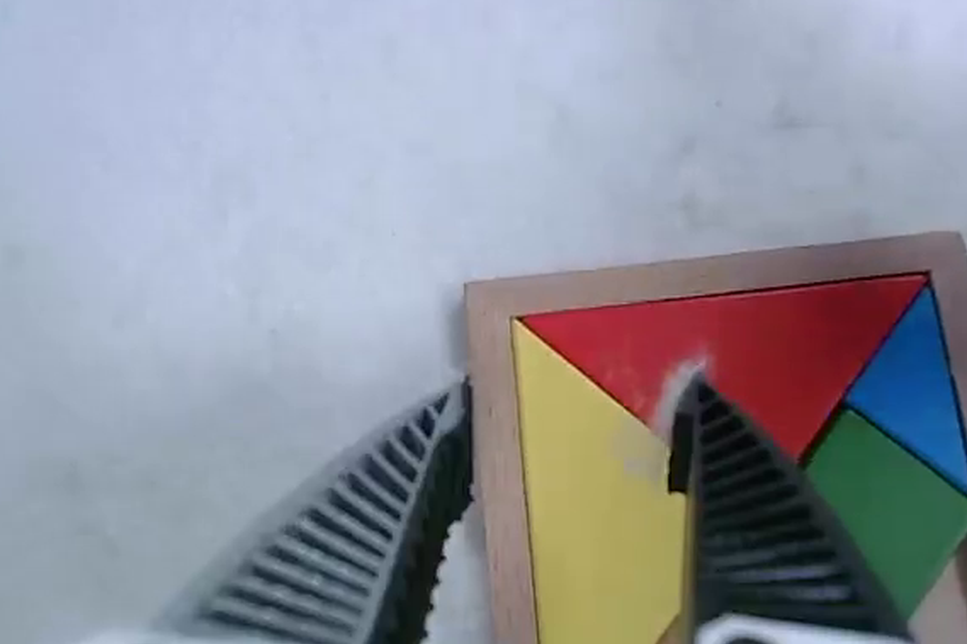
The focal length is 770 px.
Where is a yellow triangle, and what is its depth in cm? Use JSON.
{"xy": [593, 525], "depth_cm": 16.6}
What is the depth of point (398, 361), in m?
0.183
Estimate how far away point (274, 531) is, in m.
0.092
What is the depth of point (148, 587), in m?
0.173
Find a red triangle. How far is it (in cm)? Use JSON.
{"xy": [736, 347], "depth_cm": 17.3}
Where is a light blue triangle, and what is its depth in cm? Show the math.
Location: (916, 383)
Edges: (859, 411), (954, 390)
Size in the image = √((954 - 859)² + (411 - 390)²) = 97 px
True size ≈ 2.2 cm
Depth = focal length · true size / size in the image = 770 · 2.2 / 97 = 17.5 cm
